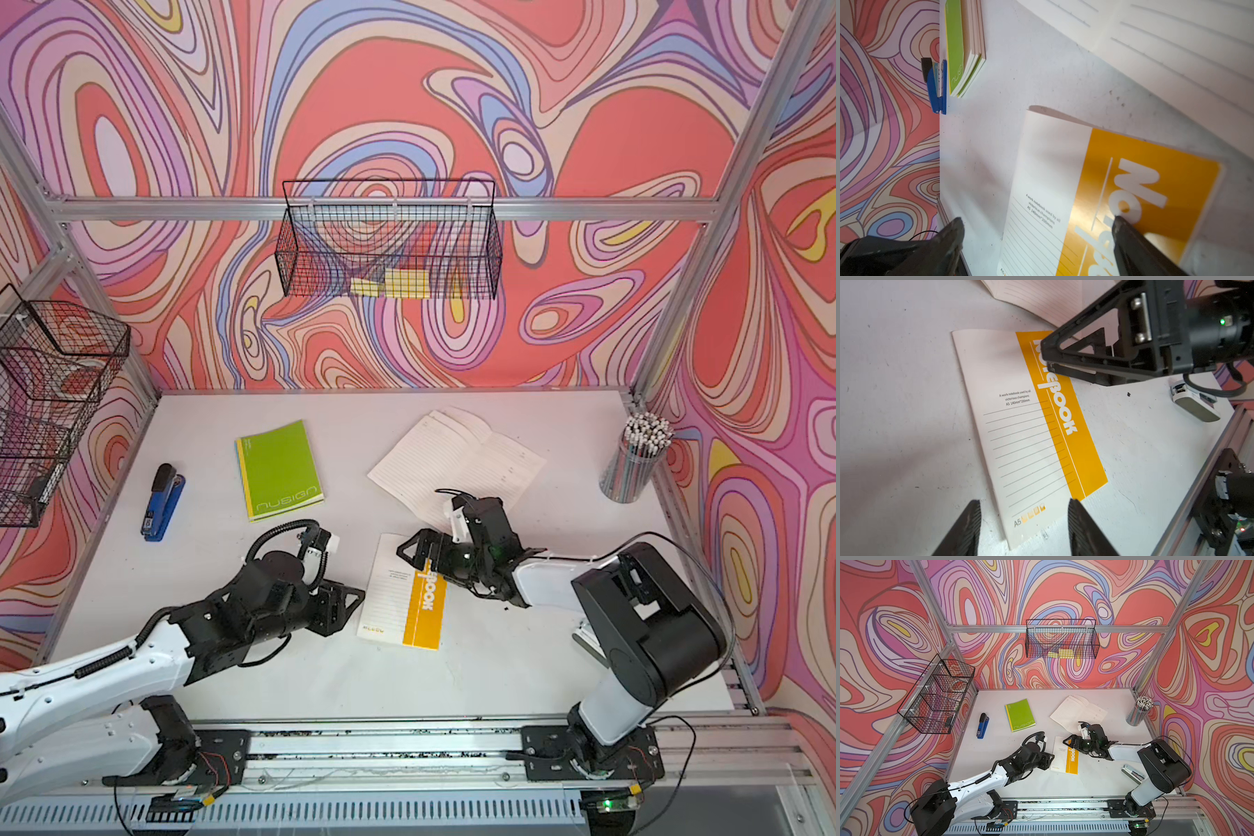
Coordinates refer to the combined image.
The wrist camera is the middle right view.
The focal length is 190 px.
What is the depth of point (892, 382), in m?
0.165
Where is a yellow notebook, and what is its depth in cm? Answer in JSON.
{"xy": [1020, 442], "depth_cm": 19.9}
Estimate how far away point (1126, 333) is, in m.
0.134
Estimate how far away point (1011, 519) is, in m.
0.173
